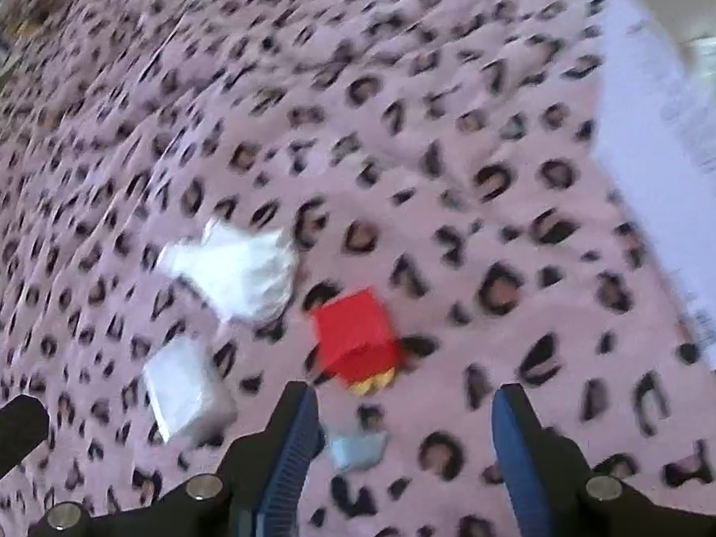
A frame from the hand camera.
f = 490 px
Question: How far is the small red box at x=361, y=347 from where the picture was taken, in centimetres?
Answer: 32.7 cm

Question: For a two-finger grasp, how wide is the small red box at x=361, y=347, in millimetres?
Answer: 56 mm

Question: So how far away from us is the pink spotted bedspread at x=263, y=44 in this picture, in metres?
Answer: 0.523 m

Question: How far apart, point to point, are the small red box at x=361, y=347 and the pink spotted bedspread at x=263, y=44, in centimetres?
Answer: 39.8 cm

